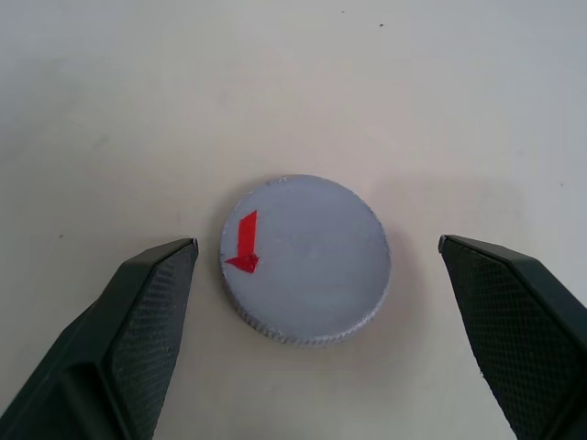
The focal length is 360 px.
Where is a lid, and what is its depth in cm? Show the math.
Location: (304, 259)
Opposite edges: (219, 259), (390, 259)
Size in the image = 390 - 219 = 171 px
Actual size ≈ 4.5 cm
Distance from the camera = focal length · actual size / size in the image = 360 · 4.5 / 171 = 9.5 cm
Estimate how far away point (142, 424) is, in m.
0.07
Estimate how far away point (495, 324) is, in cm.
7.4
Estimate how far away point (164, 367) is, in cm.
7.4
